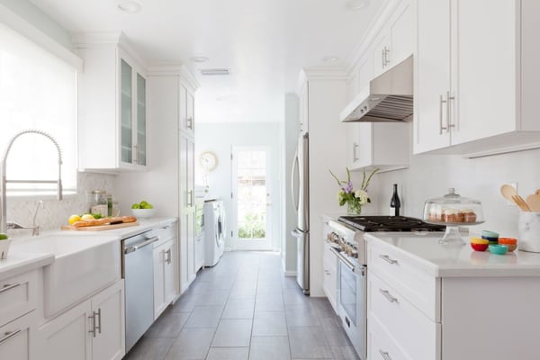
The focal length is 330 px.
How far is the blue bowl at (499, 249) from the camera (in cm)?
132.1
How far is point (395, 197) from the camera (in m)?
2.89
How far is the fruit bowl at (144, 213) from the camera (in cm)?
324.4
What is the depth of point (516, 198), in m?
1.48
